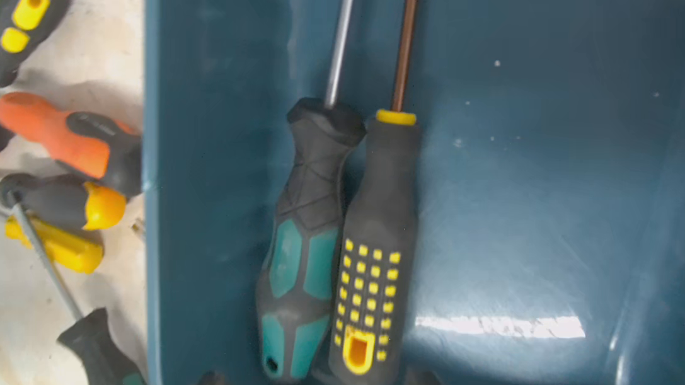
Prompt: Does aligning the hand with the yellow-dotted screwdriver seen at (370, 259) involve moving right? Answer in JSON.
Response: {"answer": true}

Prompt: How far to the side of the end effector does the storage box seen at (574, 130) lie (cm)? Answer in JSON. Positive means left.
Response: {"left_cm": -7.9}

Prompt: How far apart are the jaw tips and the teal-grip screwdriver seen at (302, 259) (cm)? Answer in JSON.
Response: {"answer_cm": 5.6}

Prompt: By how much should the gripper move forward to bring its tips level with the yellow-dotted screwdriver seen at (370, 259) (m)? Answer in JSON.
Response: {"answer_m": 0.048}

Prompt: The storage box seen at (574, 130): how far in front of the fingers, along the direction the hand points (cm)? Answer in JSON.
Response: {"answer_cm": 5.8}

